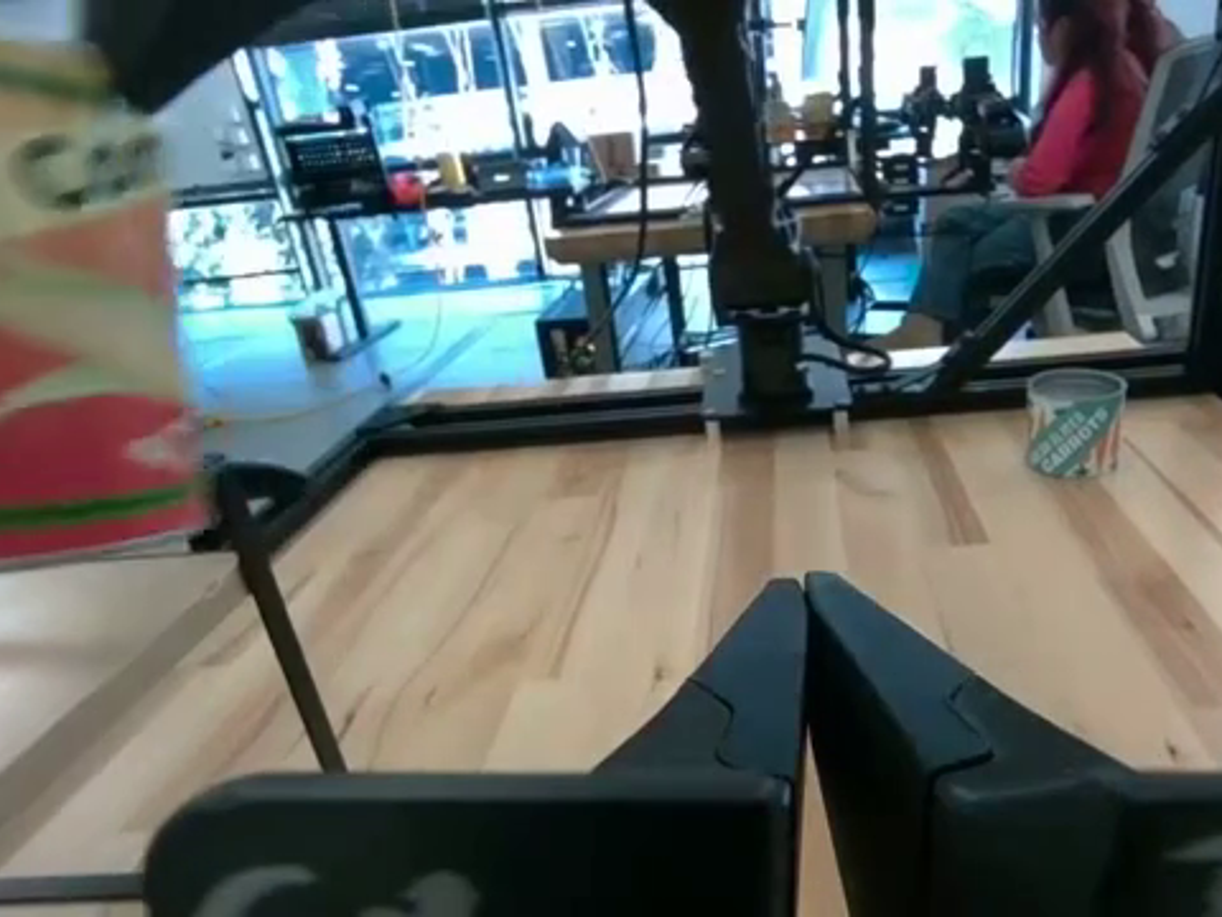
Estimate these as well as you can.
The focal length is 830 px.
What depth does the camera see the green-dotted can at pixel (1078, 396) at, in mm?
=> about 561 millimetres
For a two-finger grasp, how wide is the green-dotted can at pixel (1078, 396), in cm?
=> about 5.5 centimetres
